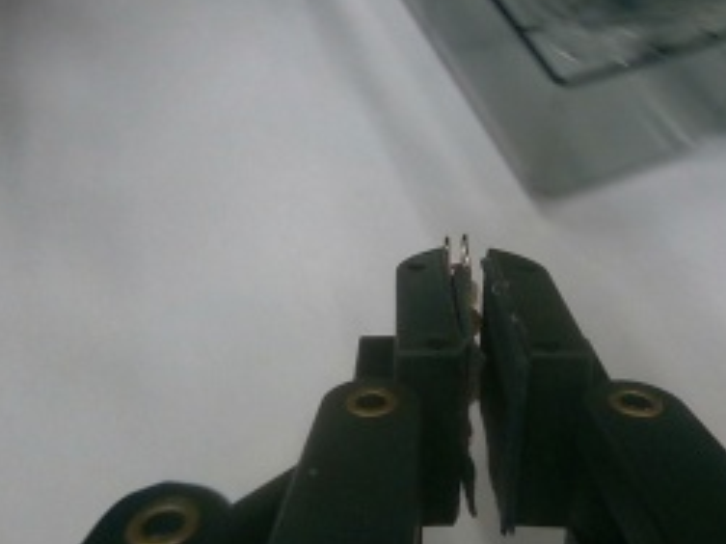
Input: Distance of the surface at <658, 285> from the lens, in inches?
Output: 6.0 inches or so.
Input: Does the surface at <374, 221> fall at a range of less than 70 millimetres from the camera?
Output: nope
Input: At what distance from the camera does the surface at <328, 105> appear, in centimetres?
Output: I'd estimate 18.4 centimetres.
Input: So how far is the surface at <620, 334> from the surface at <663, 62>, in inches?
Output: About 2.4 inches apart.
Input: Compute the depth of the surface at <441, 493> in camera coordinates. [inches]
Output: Looks like 3.0 inches.
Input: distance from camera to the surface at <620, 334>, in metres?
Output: Around 0.145 metres.
